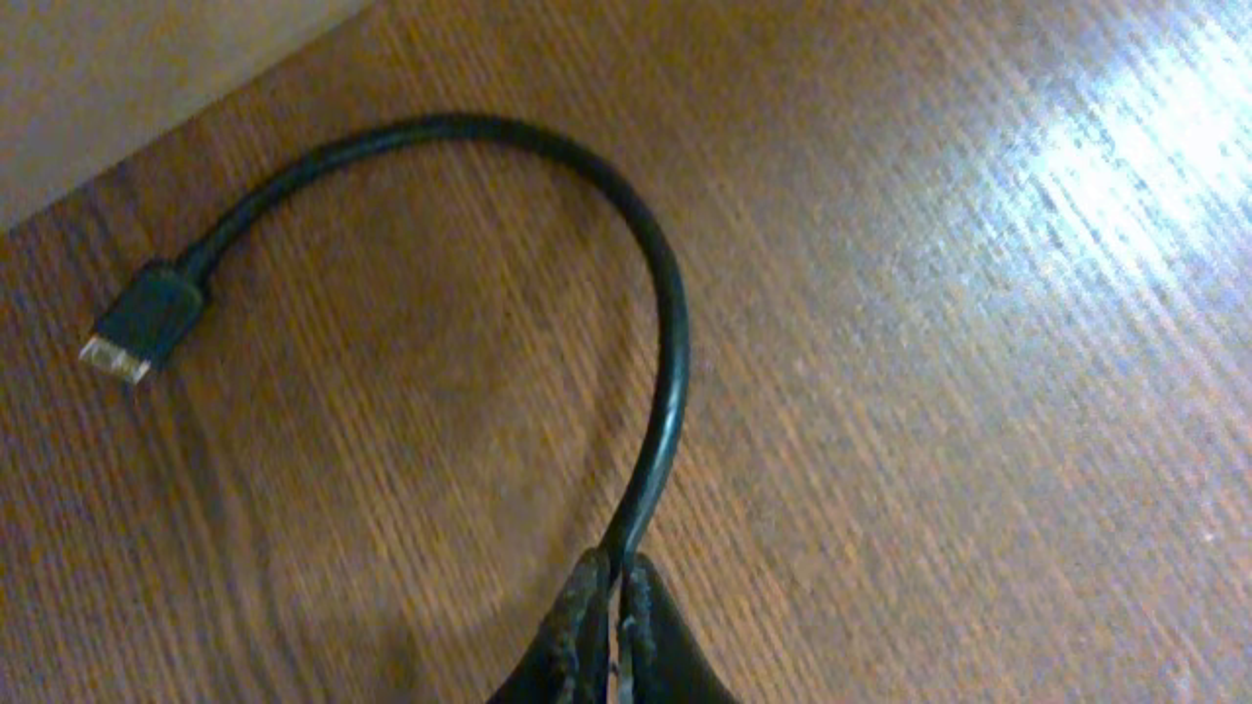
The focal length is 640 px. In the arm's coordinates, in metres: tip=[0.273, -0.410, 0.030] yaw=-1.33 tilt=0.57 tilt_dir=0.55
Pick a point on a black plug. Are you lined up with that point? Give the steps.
Black plug: pixel (153, 311)
Where the gripper would land: (655, 537)
Offset right in the picture ≈ -0.114 m
Offset up in the picture ≈ 0.048 m
Picture right, in the arm's axes = (cos(yaw), sin(yaw)) = (cos(-1.33), sin(-1.33)) = (0.238, -0.971)
Picture up, in the arm's axes = (-sin(yaw), cos(yaw)) = (0.971, 0.238)
Move = offset right × picture right + offset up × picture up = -0.114 × (0.238, -0.971) + 0.048 × (0.971, 0.238) = (0.019, 0.122) m
New position = tip + move = (0.273, -0.410) + (0.019, 0.122) = (0.292, -0.288) m
Length of the move = √(0.019² + 0.122²) = 0.123 m
Lined up (within 0.02 m)? 0.123 ≥ 0.02, so no
